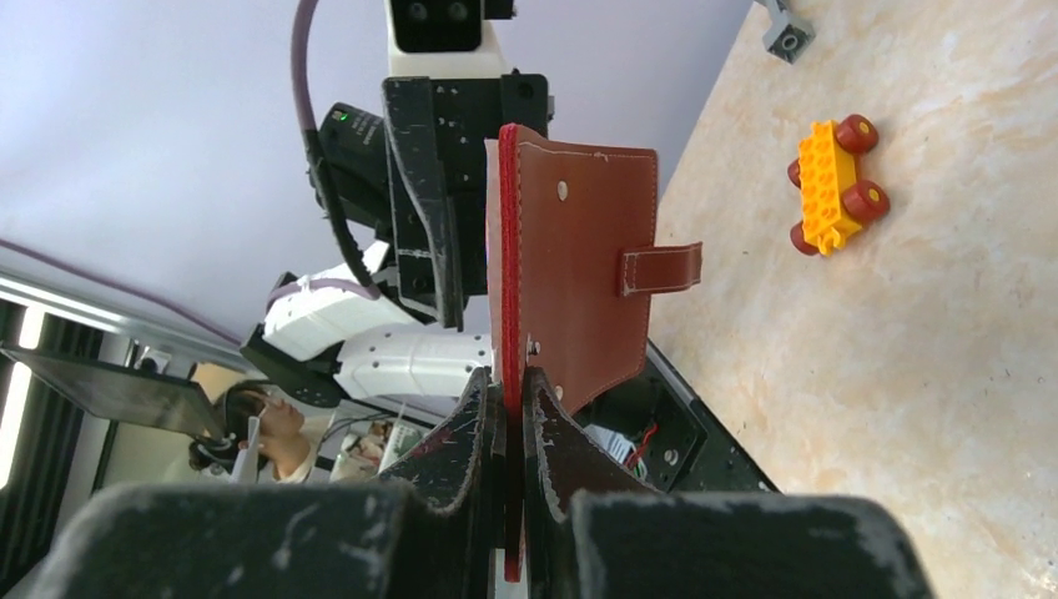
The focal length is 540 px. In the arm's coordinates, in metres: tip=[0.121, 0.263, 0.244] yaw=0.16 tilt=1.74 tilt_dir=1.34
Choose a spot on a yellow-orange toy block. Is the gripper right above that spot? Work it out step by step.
Yellow-orange toy block: pixel (827, 162)
Where the gripper would land: right of the picture
Offset right in the picture ≈ 0.099 m, ignoring height (the point only appears left of the landing spot because of the viewpoint)
Offset up in the picture ≈ 0.261 m
Picture right, in the arm's axes = (cos(yaw), sin(yaw)) = (cos(0.16), sin(0.16)) = (0.987, 0.159)
Picture up, in the arm's axes = (-sin(yaw), cos(yaw)) = (-0.159, 0.987)
Move = offset right × picture right + offset up × picture up = 0.099 × (0.987, 0.159) + 0.261 × (-0.159, 0.987) = (0.056, 0.273) m
Target = tip + move = (0.121, 0.263) + (0.056, 0.273) = (0.177, 0.536) m
Distance to move = √(0.056² + 0.273²) = 0.279 m
Lined up (within 0.02 m)? 0.279 ≥ 0.02, so no
